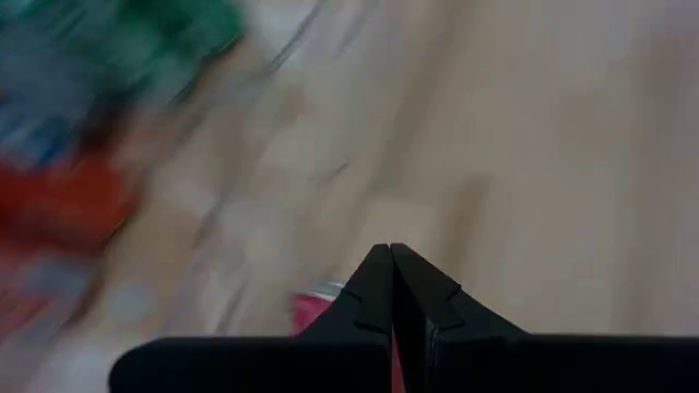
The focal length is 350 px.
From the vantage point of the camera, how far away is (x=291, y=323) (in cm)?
20.3

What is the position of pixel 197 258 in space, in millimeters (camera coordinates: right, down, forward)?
(-105, 39, 238)

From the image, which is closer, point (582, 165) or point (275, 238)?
point (582, 165)

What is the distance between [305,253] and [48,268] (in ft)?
0.532

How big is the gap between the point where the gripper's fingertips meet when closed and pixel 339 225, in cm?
11.1

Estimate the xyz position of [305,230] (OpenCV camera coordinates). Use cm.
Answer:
(-2.9, 1.9, 22.3)

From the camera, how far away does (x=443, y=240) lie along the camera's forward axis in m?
0.197

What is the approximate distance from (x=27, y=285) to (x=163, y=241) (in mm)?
76

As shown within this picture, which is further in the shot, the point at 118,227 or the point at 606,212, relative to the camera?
the point at 118,227

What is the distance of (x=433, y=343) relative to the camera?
62 millimetres

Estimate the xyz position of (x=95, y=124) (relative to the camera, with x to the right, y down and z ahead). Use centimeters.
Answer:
(-22.6, -6.6, 30.9)

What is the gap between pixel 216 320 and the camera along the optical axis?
21.6 cm

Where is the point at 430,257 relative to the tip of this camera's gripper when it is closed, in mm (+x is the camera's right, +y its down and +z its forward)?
(33, 12, 86)

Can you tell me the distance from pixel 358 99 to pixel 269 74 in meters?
0.087

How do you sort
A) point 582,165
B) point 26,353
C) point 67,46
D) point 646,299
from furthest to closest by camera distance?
point 26,353
point 67,46
point 582,165
point 646,299

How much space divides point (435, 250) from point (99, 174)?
9.01 inches

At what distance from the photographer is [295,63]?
286mm

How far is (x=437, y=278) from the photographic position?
7.9 cm

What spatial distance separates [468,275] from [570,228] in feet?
0.189

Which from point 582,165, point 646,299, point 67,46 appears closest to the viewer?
point 646,299

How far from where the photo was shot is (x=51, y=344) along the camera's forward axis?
0.243 meters

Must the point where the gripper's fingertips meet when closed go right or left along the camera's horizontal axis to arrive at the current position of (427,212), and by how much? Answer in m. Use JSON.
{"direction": "right", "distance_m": 0.034}

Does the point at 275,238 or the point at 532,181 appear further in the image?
the point at 275,238

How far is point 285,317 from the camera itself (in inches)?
8.07

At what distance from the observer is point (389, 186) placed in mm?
220

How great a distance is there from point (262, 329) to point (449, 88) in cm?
19.2

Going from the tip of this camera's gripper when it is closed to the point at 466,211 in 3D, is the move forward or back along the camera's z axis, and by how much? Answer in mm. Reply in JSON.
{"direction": "forward", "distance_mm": 90}
